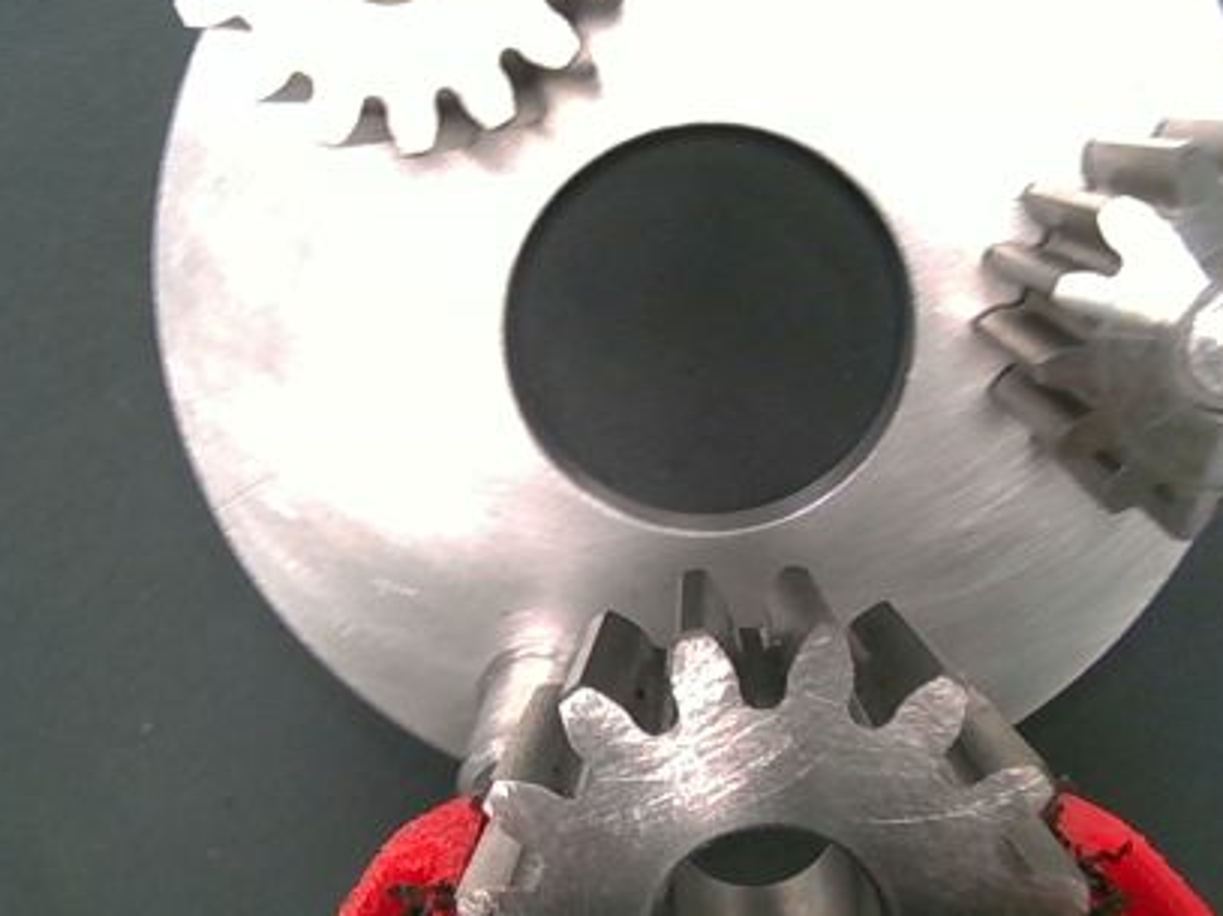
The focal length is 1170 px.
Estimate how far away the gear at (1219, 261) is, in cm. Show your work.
True size ~ 3.7 cm
Opposite edges: (1219, 124), (1219, 503)
Size in the image = 503 - 124 = 379 px
Distance from the camera = focal length * true size / size in the image = 1170 * 3.7 / 379 = 11.4 cm
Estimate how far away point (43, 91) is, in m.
0.140
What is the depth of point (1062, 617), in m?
0.153
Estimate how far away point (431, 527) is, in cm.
15.1
